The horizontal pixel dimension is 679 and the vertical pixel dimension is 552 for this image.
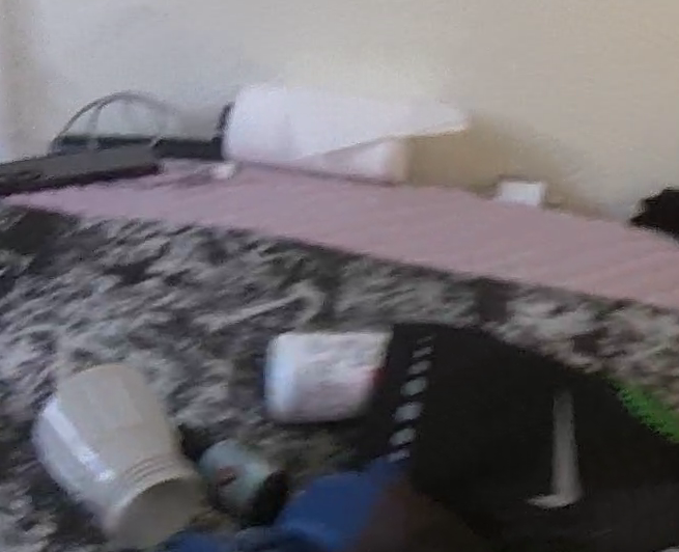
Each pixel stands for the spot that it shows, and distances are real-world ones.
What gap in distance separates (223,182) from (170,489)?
384 mm

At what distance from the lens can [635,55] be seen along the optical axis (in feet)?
2.076

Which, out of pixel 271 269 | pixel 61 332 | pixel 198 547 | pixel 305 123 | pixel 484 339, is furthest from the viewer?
pixel 305 123

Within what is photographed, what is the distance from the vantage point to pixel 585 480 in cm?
30.2

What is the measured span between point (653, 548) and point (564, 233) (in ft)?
1.206

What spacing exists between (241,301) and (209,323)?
0.030 metres

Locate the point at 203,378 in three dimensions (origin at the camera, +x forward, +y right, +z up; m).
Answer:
(0.389, -0.073, -0.053)

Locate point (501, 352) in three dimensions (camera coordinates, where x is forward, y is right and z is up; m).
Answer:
(0.332, 0.074, -0.035)

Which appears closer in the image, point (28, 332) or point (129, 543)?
point (129, 543)

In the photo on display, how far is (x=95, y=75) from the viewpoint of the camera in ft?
2.571

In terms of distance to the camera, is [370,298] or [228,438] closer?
[228,438]

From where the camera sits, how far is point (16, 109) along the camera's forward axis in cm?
83.0

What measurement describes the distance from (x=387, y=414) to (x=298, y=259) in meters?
0.187

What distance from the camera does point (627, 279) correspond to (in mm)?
522

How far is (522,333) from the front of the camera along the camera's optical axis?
1.468 ft

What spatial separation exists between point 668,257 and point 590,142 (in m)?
0.167

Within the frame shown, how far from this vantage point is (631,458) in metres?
0.295

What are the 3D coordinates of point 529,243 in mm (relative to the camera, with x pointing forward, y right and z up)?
(562, 146, 27)

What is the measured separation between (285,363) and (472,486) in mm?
107

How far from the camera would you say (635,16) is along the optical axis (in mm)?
617

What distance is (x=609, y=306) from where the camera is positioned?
48.1 cm

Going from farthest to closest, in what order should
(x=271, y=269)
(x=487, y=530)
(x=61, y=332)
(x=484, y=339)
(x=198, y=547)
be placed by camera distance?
(x=271, y=269) > (x=61, y=332) > (x=484, y=339) > (x=487, y=530) > (x=198, y=547)
